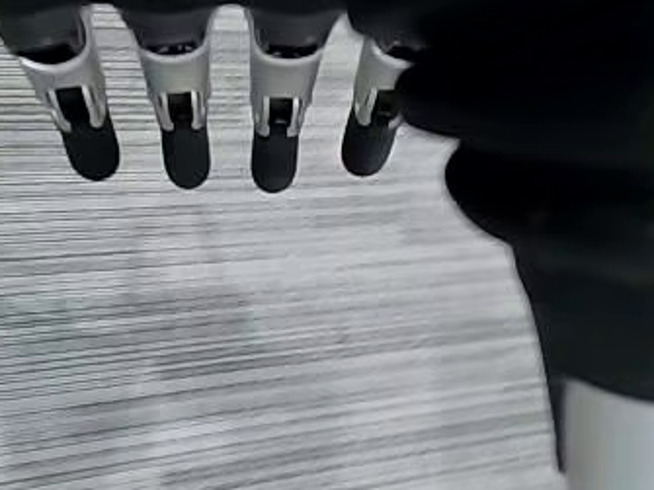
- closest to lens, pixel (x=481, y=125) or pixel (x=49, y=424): pixel (x=481, y=125)
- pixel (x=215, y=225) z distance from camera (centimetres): 63
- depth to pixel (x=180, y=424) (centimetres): 59
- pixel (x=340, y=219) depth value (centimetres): 68
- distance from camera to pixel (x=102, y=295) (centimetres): 58
